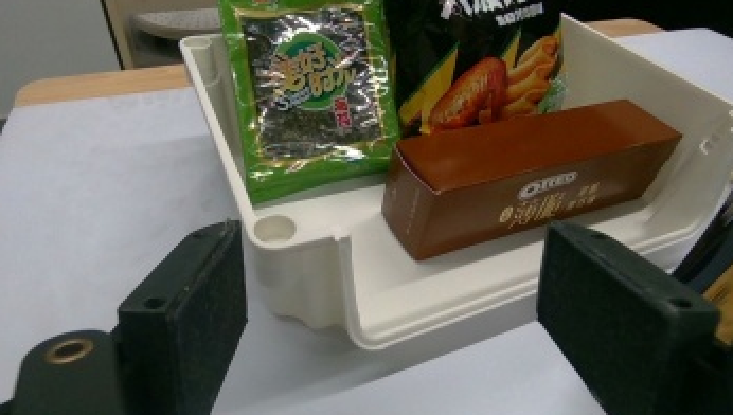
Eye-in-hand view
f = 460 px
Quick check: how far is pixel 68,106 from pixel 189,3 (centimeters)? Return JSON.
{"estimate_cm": 111}
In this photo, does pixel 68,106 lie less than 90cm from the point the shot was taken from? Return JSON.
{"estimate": true}
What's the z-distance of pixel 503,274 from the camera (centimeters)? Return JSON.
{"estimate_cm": 27}
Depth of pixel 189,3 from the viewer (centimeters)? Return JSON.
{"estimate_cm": 131}
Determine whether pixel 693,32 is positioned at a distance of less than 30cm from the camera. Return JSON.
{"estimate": false}
